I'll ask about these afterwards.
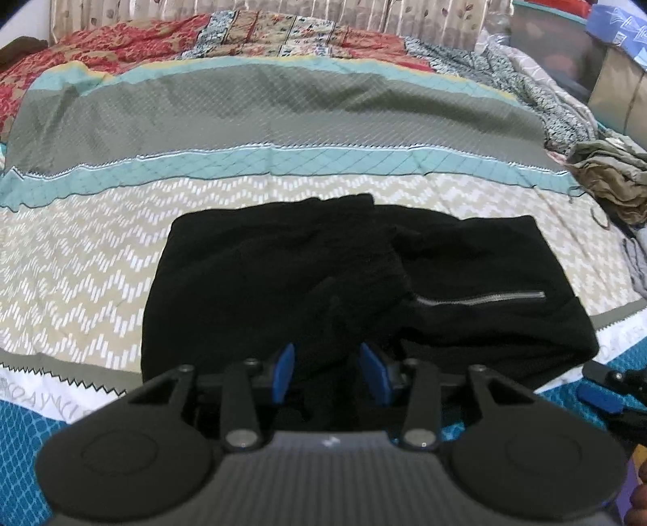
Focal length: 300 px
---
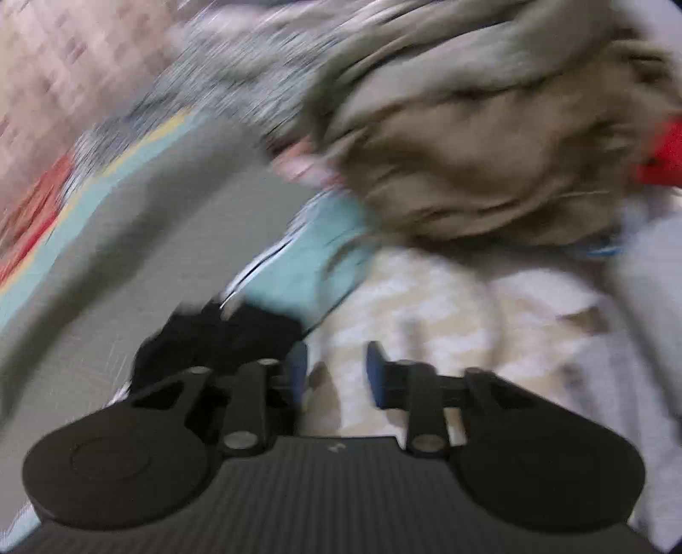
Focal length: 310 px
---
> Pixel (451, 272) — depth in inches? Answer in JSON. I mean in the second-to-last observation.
{"value_in": 10.1}
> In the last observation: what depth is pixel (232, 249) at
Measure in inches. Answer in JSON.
{"value_in": 12.1}
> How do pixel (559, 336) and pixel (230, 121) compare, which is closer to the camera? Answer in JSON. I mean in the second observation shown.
{"value": "pixel (559, 336)"}
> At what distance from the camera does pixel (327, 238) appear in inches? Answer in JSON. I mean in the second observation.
{"value_in": 10.4}
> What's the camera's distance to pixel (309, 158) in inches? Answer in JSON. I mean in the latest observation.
{"value_in": 14.5}
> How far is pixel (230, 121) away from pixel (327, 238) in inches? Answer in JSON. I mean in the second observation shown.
{"value_in": 10.0}
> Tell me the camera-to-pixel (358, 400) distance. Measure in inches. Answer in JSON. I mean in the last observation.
{"value_in": 7.0}
